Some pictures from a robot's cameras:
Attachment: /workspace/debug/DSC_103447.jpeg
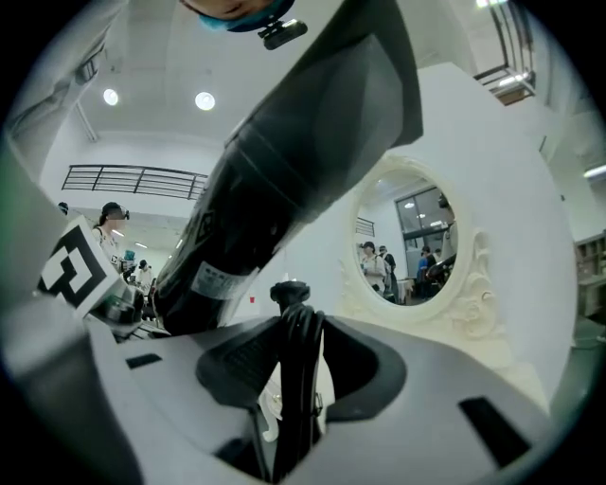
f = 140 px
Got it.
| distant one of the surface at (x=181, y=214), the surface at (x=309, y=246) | the surface at (x=181, y=214) |
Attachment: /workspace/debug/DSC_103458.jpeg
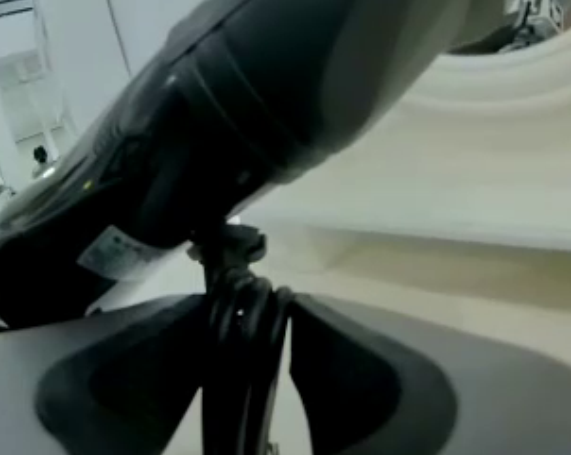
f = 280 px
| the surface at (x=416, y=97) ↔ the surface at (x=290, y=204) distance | 0.17 meters |
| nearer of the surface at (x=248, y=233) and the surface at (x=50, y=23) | the surface at (x=248, y=233) |
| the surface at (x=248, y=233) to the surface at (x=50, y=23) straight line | 1.13 meters |
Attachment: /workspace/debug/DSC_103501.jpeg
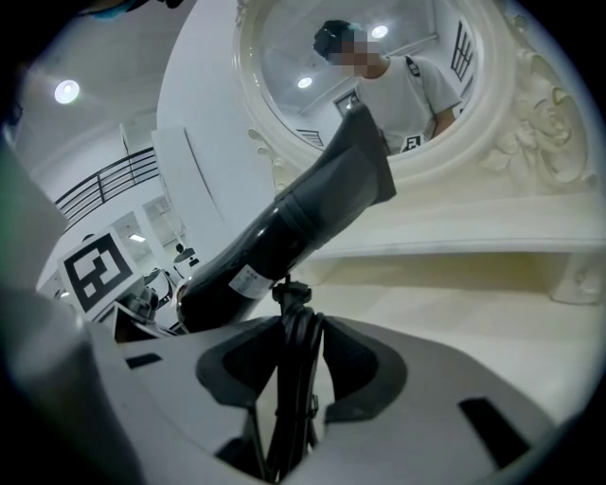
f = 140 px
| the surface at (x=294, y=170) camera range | 0.31 meters |
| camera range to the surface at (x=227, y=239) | 0.94 meters |
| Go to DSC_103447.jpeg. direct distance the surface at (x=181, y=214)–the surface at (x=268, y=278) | 3.07 meters |
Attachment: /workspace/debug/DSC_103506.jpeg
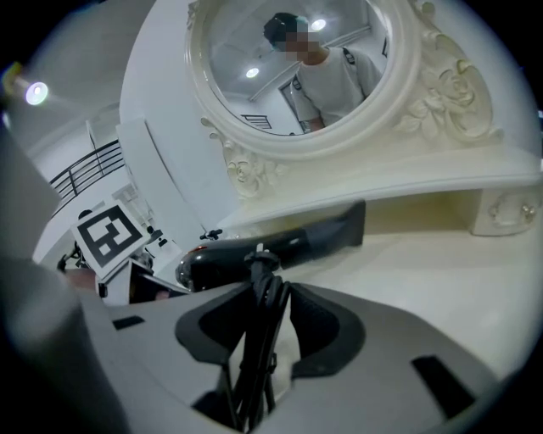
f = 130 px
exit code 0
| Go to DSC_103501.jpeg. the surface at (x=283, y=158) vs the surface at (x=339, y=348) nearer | the surface at (x=339, y=348) |
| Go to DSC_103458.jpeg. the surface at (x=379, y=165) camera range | 0.33 meters |
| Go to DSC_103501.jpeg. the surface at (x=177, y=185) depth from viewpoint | 0.73 meters |
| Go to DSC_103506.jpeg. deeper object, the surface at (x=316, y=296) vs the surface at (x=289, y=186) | the surface at (x=289, y=186) |
